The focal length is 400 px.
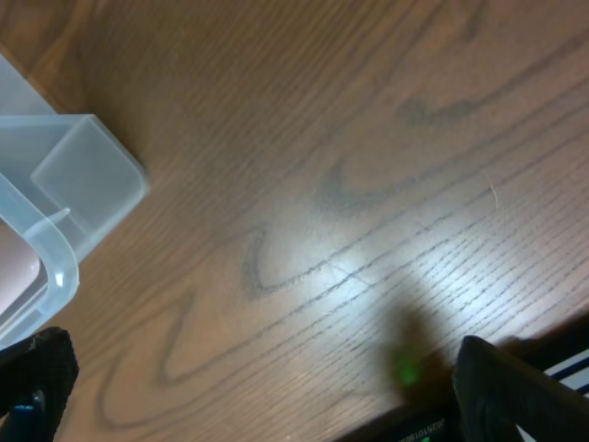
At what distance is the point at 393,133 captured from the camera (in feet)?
0.858

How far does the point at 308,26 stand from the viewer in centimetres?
24.2

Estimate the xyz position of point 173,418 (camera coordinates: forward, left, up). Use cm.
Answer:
(37.4, 11.7, -19.0)

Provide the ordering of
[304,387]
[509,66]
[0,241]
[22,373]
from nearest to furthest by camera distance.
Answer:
[22,373] < [509,66] < [0,241] < [304,387]

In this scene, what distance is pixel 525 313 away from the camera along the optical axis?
301 millimetres

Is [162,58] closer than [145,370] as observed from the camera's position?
Yes

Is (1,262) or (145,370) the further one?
(145,370)

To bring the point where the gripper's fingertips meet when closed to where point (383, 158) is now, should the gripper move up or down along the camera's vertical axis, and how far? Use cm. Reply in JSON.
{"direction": "up", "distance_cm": 7.5}

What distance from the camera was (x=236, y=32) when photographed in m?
0.246

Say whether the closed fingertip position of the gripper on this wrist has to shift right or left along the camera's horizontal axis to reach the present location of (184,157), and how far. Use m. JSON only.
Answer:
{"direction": "left", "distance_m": 0.070}

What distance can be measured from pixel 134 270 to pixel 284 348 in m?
0.139

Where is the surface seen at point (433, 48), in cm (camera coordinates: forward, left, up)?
(24.2, -8.2, 10.2)

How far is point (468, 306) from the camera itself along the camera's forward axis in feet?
0.993

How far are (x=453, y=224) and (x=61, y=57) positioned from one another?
0.957 ft

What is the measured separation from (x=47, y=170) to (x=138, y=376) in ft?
0.663

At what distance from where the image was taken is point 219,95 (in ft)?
0.855

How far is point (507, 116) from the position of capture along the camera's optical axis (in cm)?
25.3

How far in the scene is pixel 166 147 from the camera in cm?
27.6

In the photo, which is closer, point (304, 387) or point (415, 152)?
point (415, 152)

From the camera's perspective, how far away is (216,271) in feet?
1.017

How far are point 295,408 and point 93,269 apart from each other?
0.699 feet

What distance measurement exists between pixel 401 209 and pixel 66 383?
23.3cm

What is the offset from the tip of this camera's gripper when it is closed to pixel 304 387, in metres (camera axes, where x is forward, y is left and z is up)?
(0.250, -0.017, -0.109)

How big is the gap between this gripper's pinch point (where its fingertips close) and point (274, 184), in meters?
0.195

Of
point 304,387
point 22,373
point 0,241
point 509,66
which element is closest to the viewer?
point 22,373

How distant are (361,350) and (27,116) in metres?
0.312

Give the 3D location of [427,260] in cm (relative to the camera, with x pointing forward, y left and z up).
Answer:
(29.2, -9.4, -2.8)
